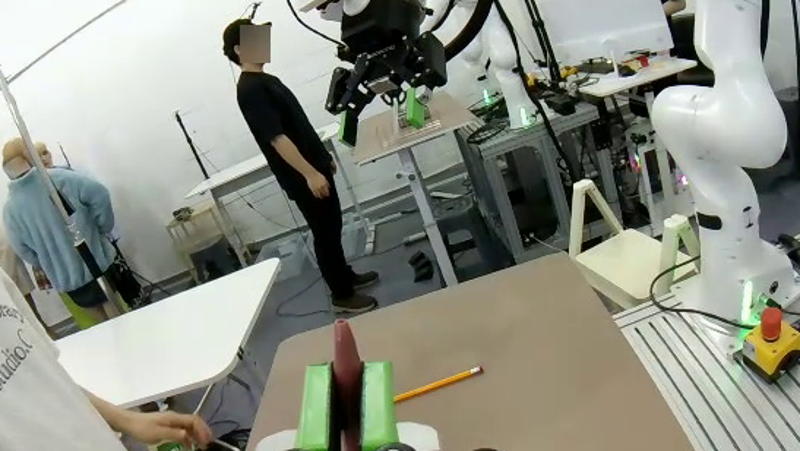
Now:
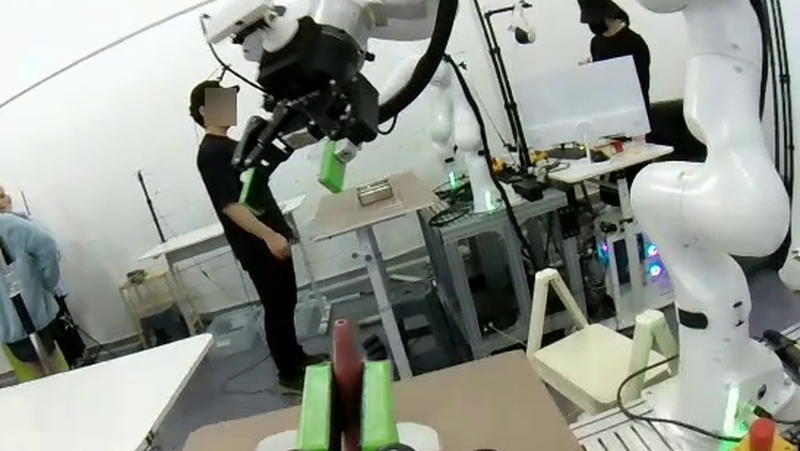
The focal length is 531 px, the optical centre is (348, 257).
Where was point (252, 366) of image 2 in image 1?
[303, 290]
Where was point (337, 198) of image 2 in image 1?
[377, 122]
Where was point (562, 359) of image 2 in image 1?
[600, 261]
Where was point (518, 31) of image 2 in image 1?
out of view
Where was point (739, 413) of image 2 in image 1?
[753, 305]
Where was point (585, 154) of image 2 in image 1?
[613, 69]
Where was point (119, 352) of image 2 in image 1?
[171, 289]
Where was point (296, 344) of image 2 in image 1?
[345, 265]
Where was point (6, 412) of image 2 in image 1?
[88, 352]
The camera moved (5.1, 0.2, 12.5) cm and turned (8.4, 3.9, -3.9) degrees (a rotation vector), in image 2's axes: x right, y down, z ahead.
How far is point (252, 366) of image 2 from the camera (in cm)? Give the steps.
In image 1: (303, 290)
Lens distortion: small
Corrected for the turn = (303, 290) rotated by (-8.4, -3.9, 3.9) degrees = (260, 366)
Parallax in x = 260 - 252 = 8 px, too small to triangulate
Depth by eye ≈ 349.8 cm
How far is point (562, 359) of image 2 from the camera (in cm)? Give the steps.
In image 1: (600, 261)
Lens distortion: too large to triangulate
Depth by eye ≈ 113.9 cm
